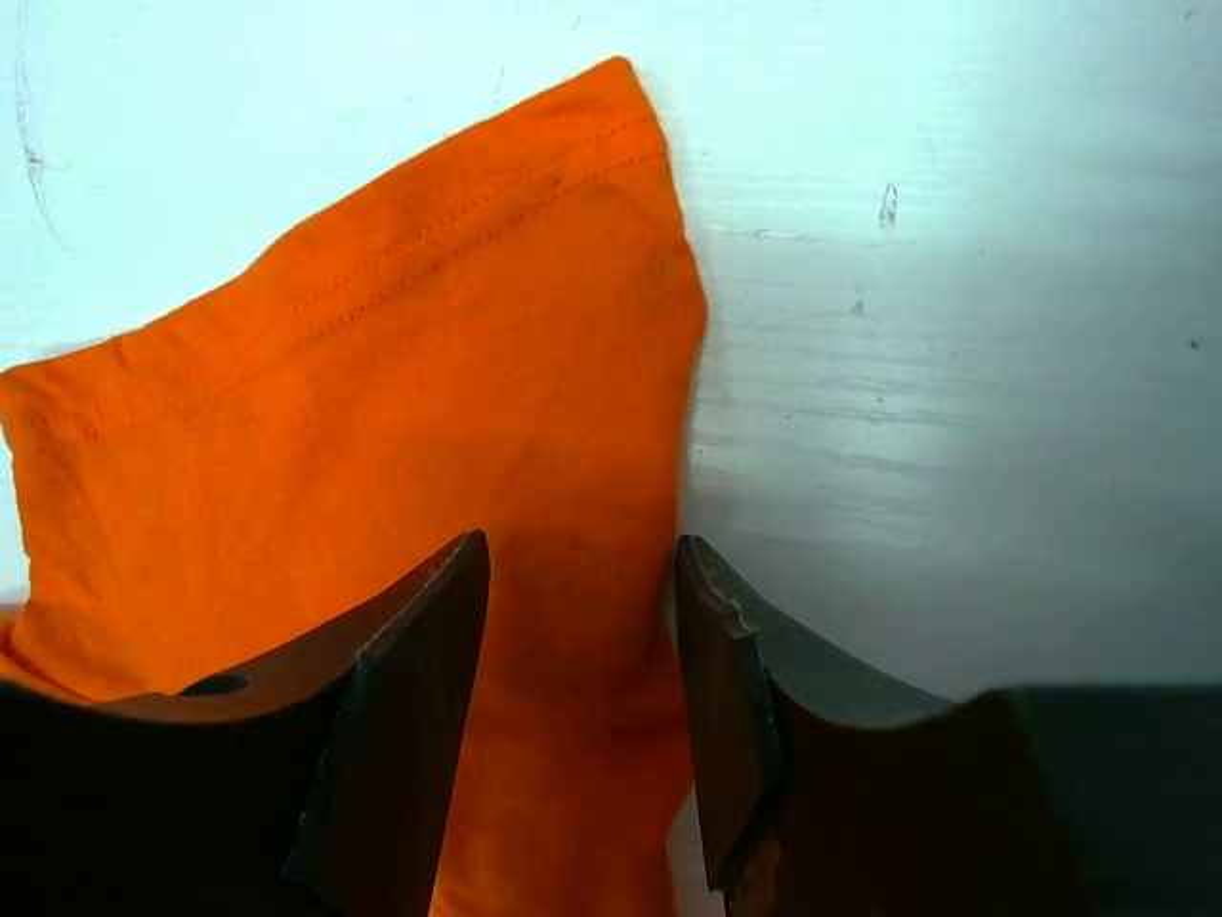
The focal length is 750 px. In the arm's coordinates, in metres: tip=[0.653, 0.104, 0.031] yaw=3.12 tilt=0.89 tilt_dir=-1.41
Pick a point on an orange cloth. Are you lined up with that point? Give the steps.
Orange cloth: at (461, 352)
Going straight down, the gripper lands at: (581, 552)
Offset right in the image ≈ -0.025 m
Offset up in the image ≈ 0.040 m
Image right, in the arm's axes = (cos(yaw), sin(yaw)) = (cos(3.12), sin(3.12)) = (-1.000, 0.022)
Image up, in the arm's axes = (-sin(yaw), cos(yaw)) = (-0.022, -1.000)
Move = offset right · image right + offset up · image up = -0.025 · (-1.000, 0.022) + 0.040 · (-0.022, -1.000) = (0.024, -0.041) m
New position = tip + move = (0.653, 0.104) + (0.024, -0.041) = (0.677, 0.063) m
Length of the move = √(0.024² + (-0.041)²) = 0.048 m
Lined up (within 0.02 m)? 0.048 ≥ 0.02, so no
